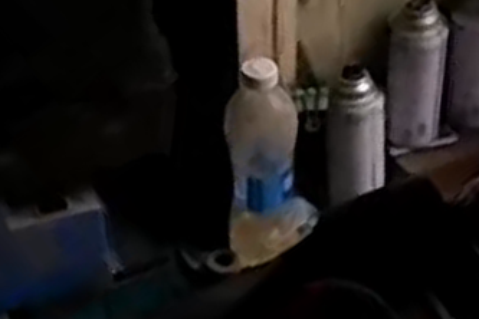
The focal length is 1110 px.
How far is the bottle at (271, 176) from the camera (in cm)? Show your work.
Edge pixels: (263, 56), (274, 258)
Real size ≈ 19.0 cm
Apparent size = √((274 − 263)² + (258 − 56)²) = 202 px
Depth = focal length × real size ÷ apparent size = 1110 × 19.0 ÷ 202 = 104.4 cm
